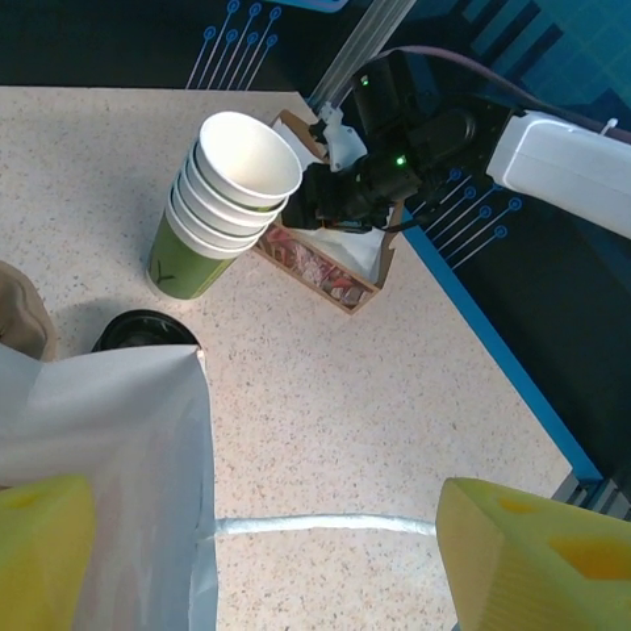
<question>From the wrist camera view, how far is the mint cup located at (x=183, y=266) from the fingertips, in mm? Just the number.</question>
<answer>375</answer>
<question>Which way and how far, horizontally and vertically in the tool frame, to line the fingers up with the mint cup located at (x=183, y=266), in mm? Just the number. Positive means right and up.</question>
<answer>(-74, -95)</answer>
